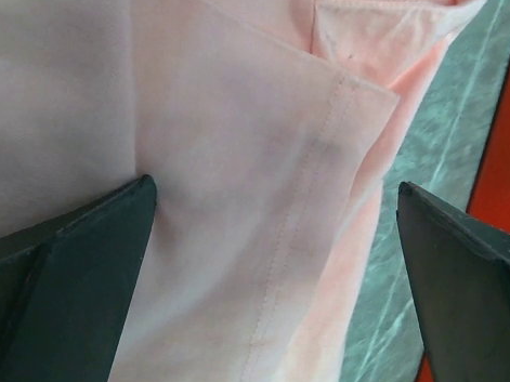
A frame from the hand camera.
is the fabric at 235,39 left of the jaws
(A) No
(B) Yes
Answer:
B
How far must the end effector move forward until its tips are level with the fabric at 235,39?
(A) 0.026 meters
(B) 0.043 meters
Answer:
B
